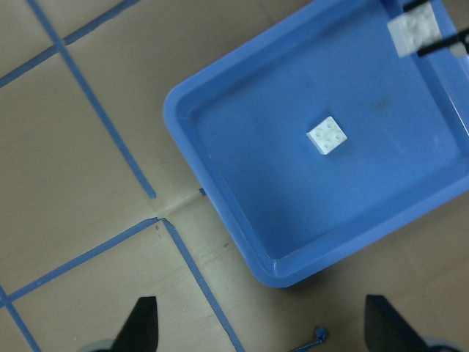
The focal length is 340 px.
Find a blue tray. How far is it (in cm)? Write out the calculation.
Location: (298, 208)
Opposite edges: (277, 25), (396, 228)
Apparent size = √((396 − 277)² + (228 − 25)²) = 235 px
Real size ≈ 26.9 cm
Depth = focal length × real size / apparent size = 340 × 26.9 / 235 = 38.9 cm
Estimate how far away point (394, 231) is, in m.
0.425
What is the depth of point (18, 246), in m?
0.439
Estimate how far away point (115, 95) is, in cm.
41.9
